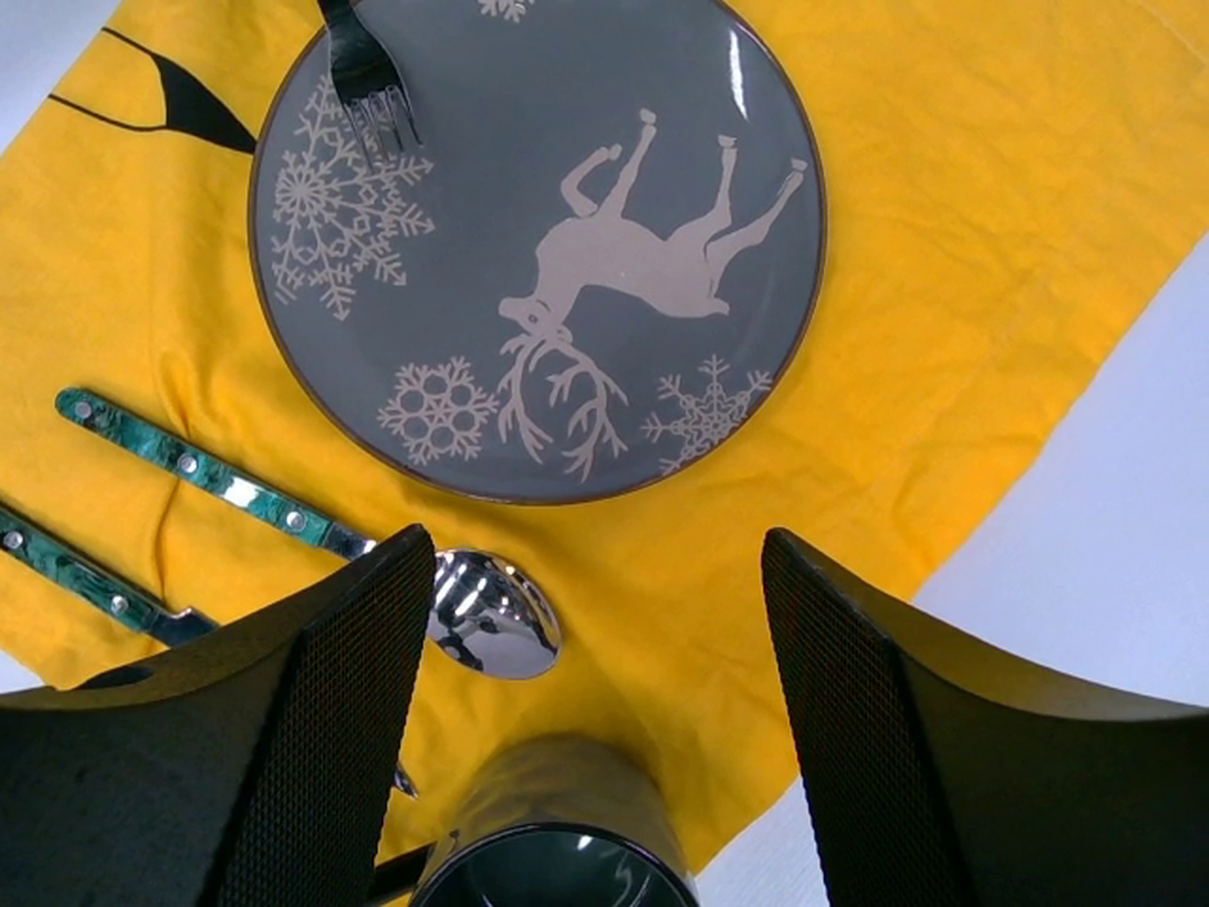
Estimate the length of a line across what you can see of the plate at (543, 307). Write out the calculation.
Actual span ≈ 21.0 cm
Opposite edges: (252, 251), (822, 251)
Span in pixels = 822 - 252 = 570 px
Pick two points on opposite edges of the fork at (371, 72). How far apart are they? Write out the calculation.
Actual span ≈ 2.3 cm
Opposite edges: (336, 87), (393, 64)
Span in pixels = √((393 - 336)² + (87 - 64)²) = 61 px
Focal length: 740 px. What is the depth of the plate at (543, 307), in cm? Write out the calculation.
Distance from the camera = focal length · actual span / span in pixels = 740 · 21.0 / 570 = 27.3 cm
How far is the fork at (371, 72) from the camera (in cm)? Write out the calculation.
Distance from the camera = focal length · actual span / span in pixels = 740 · 2.3 / 61 = 27.9 cm
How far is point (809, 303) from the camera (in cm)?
27.5
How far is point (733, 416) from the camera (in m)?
0.273
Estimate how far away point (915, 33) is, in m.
0.296
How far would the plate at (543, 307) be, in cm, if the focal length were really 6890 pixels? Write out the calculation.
Distance from the camera = focal length · actual span / span in pixels = 6890 · 21.0 / 570 = 253.8 cm
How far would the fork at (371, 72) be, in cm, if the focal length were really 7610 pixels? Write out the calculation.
Distance from the camera = focal length · actual span / span in pixels = 7610 · 2.3 / 61 = 286.9 cm
